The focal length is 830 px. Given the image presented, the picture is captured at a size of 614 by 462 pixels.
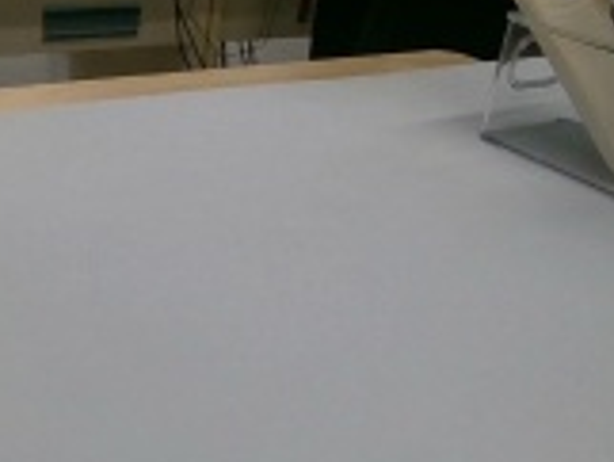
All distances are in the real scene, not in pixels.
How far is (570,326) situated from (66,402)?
19.4 centimetres

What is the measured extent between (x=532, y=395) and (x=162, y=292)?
0.131 metres

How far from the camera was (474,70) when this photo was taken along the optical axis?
672 millimetres

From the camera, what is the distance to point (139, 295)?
29.2 centimetres

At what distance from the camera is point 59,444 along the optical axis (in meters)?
0.216

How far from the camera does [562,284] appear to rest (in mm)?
360

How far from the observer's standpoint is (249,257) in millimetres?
333

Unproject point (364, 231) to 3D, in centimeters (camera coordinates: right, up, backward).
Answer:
(2.4, 0.0, -37.6)

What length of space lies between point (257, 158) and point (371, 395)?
19.7 cm

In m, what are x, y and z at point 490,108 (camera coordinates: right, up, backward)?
(0.106, 0.072, -0.517)

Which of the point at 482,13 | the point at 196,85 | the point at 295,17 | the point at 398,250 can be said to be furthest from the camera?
the point at 295,17

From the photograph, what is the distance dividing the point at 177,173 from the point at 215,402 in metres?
0.173

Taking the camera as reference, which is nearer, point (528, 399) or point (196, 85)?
point (528, 399)

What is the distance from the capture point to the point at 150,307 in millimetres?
286

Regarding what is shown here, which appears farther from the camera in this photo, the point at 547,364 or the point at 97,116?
the point at 97,116

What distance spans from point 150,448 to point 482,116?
0.396 metres

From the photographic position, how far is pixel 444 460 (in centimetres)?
24.3

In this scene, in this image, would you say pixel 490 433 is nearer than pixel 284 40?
Yes

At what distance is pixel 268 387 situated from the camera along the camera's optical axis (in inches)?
10.18

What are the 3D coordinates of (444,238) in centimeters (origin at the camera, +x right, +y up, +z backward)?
(5.9, -0.4, -38.2)

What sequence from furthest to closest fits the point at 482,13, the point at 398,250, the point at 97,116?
the point at 482,13 > the point at 97,116 > the point at 398,250

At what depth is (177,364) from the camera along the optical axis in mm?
260

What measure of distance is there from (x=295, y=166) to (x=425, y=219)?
0.245 feet
